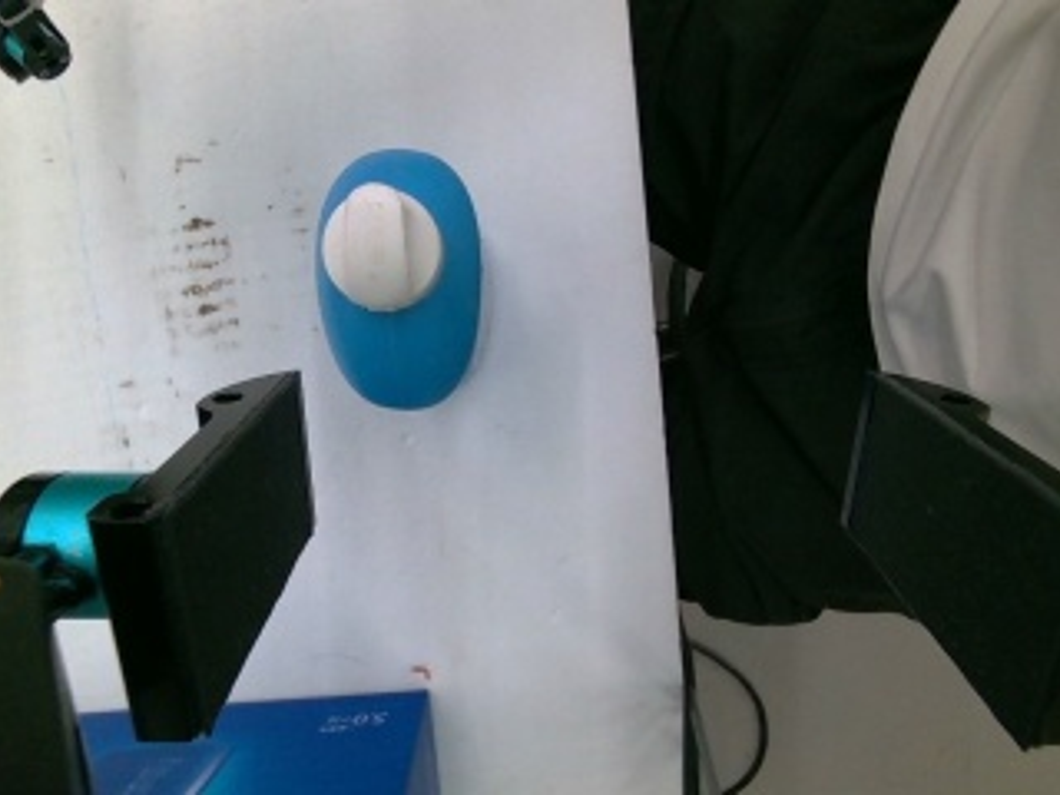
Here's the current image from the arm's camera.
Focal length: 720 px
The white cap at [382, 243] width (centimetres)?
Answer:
~3.2 cm
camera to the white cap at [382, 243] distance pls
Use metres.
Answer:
~0.191 m
